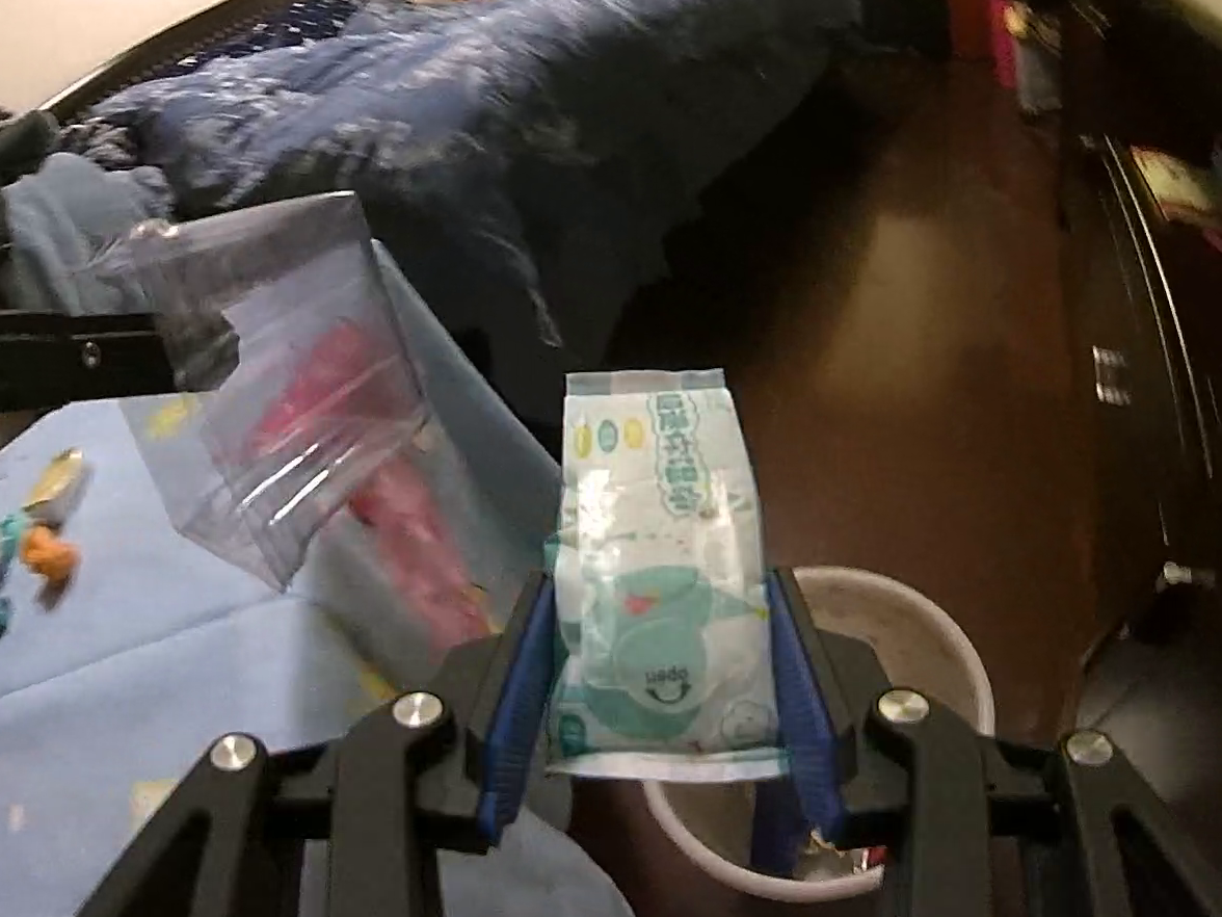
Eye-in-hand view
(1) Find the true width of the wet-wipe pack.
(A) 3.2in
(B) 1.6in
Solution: B
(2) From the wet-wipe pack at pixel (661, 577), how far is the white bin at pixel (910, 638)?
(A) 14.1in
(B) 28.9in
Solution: A
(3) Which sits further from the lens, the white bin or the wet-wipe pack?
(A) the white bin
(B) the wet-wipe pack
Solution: A
